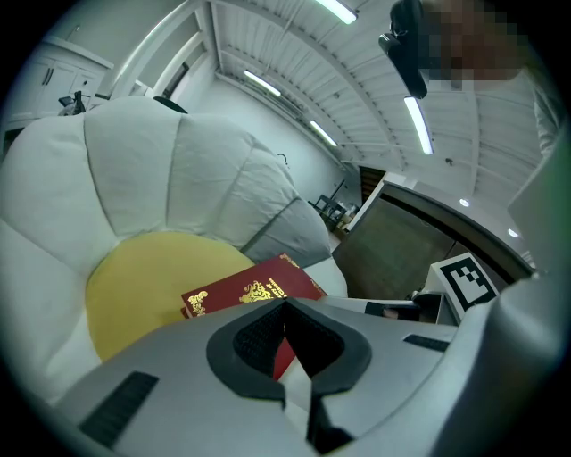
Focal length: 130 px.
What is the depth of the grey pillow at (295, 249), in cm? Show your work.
Real size ≈ 19.2 cm
Endpoints: (270, 222), (310, 265)
Size in the image = √((310 - 270)² + (265 - 222)²) = 59 px
Distance = focal length × real size / size in the image = 130 × 19.2 / 59 = 42.3 cm
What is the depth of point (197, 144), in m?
0.27
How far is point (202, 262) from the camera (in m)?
0.27
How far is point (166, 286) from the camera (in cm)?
17.4
